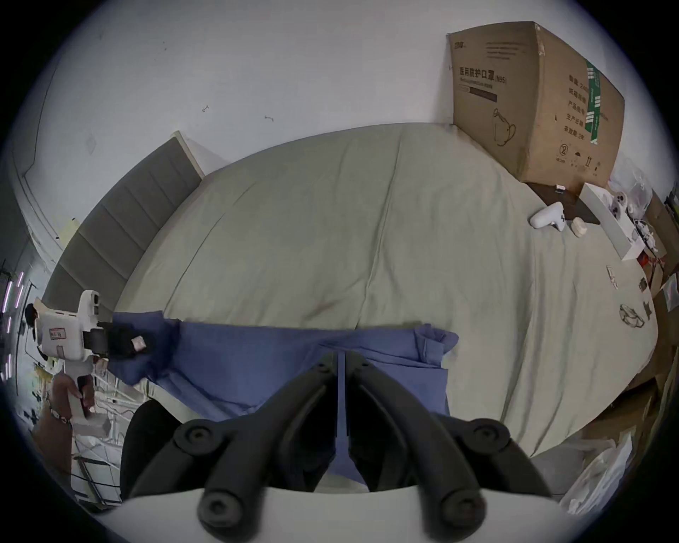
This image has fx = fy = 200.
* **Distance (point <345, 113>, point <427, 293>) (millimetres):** 955
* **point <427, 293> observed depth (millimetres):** 267
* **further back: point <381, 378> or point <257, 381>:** point <257, 381>
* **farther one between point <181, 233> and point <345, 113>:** point <345, 113>
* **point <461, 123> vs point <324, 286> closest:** point <324, 286>
